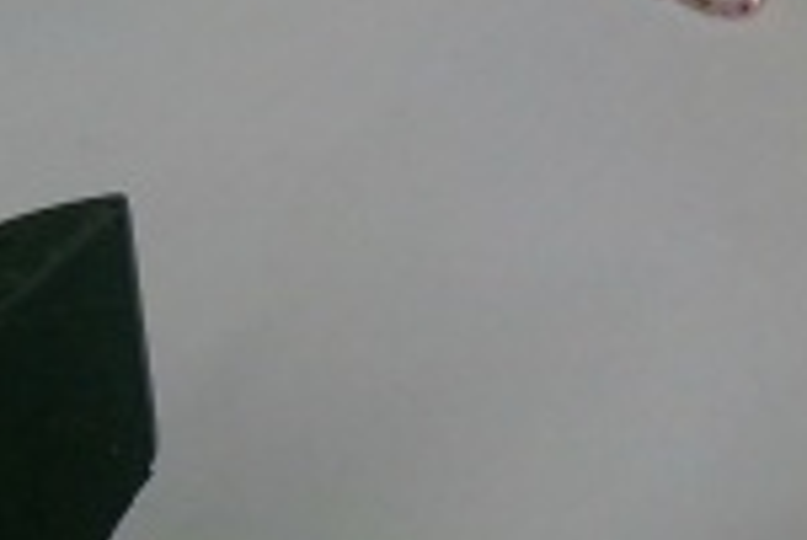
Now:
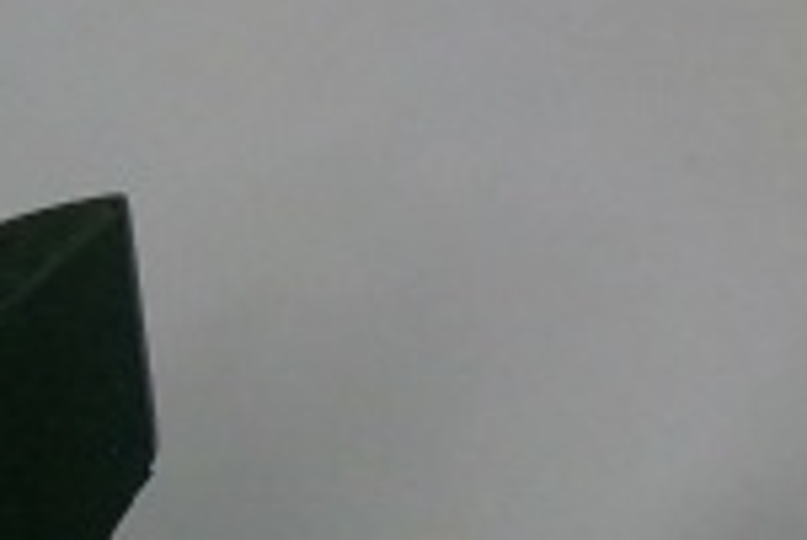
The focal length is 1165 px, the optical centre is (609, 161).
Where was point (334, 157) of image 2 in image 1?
[395, 196]
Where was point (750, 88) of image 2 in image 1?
[791, 158]
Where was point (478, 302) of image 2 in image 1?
[526, 342]
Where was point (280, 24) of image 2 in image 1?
[350, 68]
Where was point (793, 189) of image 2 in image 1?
out of view
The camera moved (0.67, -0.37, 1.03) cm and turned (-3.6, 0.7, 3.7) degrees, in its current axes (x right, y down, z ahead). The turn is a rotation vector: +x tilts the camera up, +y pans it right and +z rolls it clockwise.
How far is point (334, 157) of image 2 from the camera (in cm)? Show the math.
In image 1: (395, 196)
Lens distortion: small
Corrected for the turn = (395, 196) rotated by (3.6, -0.7, -3.7) degrees = (381, 137)
Disparity in x = 381 − 334 = 47 px
Pixels from centre = 381 − 609 = -228 px
Depth = (focal length × move right − pixels from centre × move ahead) ÷ disparity = (1165 × 0.67 − (-228) × 1.03) ÷ 47 = (780.55 − (-234.84)) ÷ 47 = 1015.39 ÷ 47 = 21.6 cm
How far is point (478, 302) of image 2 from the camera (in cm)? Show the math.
In image 1: (526, 342)
Lens distortion: small
Corrected for the turn = (526, 342) rotated by (3.6, -0.7, -3.7) degrees = (522, 273)
Disparity in x = 522 − 478 = 44 px
Pixels from centre = 522 − 609 = -87 px
Depth = (focal length × move right − pixels from centre × move ahead) ÷ disparity = (1165 × 0.67 − (-87) × 1.03) ÷ 44 = (780.55 − (-89.61)) ÷ 44 = 870.16 ÷ 44 = 19.8 cm
